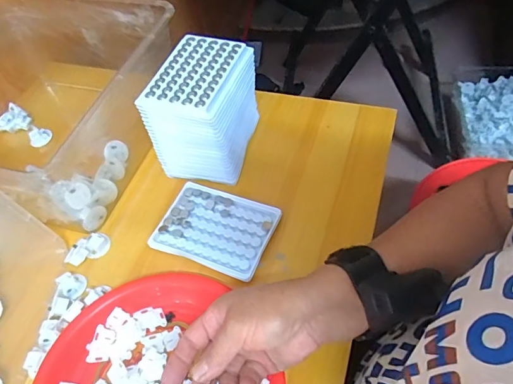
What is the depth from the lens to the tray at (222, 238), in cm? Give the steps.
Edges: (167, 211), (265, 247)
Actual span parallel to the image plane ≈ 12.2 cm
Apparent span = √((265 − 167)² + (247 − 211)²) = 104 px
Focal length ≈ 430 px
Distance = focal length × actual span / apparent span = 430 × 12.2 / 104 = 50.4 cm
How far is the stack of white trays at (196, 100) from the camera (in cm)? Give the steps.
Edges: (196, 35), (196, 179)
Actual span parallel to the image plane ≈ 17.9 cm
Apparent span = 179 − 35 = 144 px
Distance = focal length × actual span / apparent span = 430 × 17.9 / 144 = 53.5 cm
